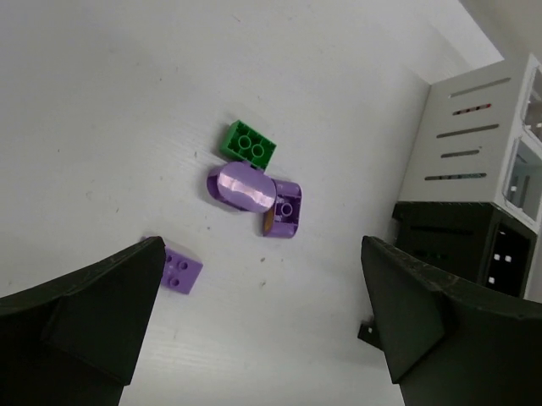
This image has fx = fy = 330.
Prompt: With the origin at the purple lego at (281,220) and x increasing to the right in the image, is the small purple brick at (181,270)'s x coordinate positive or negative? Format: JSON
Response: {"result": "negative"}

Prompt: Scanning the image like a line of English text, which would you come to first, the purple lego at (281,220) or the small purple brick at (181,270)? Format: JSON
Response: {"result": "the small purple brick"}

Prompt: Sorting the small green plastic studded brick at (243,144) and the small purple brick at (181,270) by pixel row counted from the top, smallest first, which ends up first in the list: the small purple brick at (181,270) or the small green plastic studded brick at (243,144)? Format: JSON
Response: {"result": "the small green plastic studded brick"}

